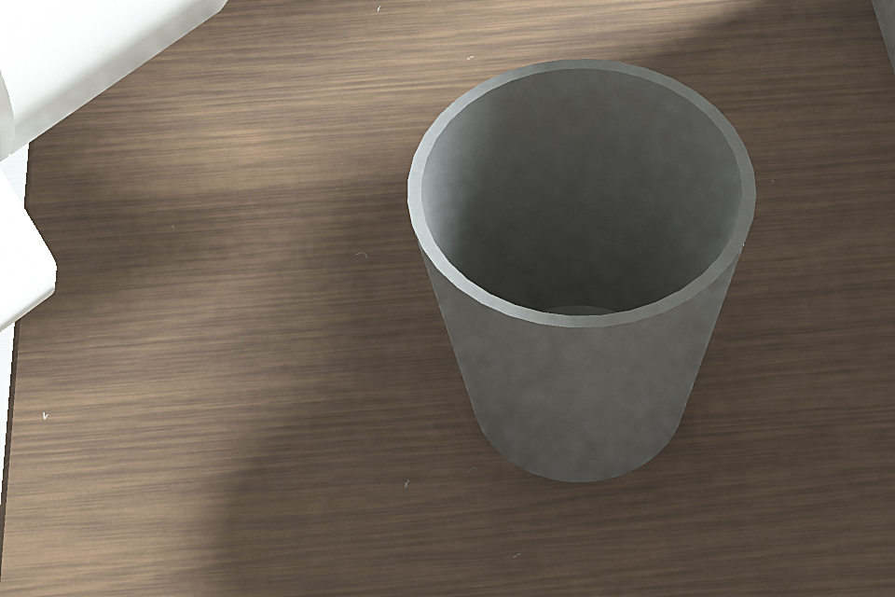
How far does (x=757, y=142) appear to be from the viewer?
55.8cm

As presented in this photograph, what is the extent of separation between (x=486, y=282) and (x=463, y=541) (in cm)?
6.3

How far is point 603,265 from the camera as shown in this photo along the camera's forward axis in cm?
51.2

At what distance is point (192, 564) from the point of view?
488 mm

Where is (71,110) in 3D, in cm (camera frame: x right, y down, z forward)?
(-7.8, -3.9, 43.0)

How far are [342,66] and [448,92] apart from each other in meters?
0.03

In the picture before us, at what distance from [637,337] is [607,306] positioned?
88 mm

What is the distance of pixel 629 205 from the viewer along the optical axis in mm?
495

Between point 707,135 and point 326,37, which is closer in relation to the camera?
point 707,135

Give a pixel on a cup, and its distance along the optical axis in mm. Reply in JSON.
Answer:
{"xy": [576, 238], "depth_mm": 506}

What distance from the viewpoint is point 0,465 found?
158.2 centimetres

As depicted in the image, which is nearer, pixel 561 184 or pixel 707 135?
pixel 707 135

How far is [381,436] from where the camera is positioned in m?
0.51

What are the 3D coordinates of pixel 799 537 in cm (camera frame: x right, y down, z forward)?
(8.3, 5.6, 48.5)

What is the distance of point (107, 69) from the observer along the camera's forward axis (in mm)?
425

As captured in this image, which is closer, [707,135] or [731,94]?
[707,135]

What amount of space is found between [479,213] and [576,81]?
0.04 m

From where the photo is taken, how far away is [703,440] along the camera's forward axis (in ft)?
1.65
